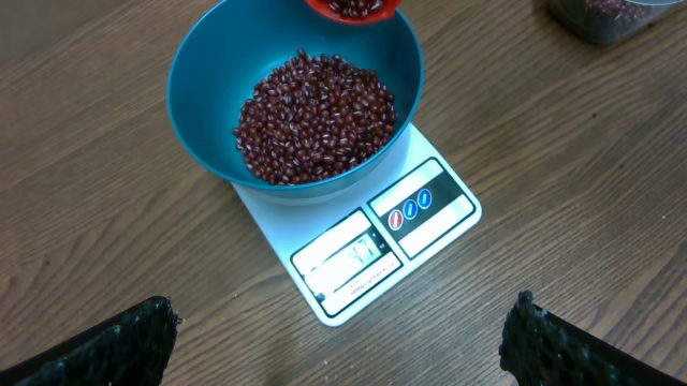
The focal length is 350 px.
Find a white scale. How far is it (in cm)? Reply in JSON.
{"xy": [354, 239], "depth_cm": 26.7}
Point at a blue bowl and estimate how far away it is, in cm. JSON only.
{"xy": [251, 32], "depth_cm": 27.4}
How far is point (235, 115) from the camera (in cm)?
28.3
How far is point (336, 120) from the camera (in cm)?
25.6
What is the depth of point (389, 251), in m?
0.264
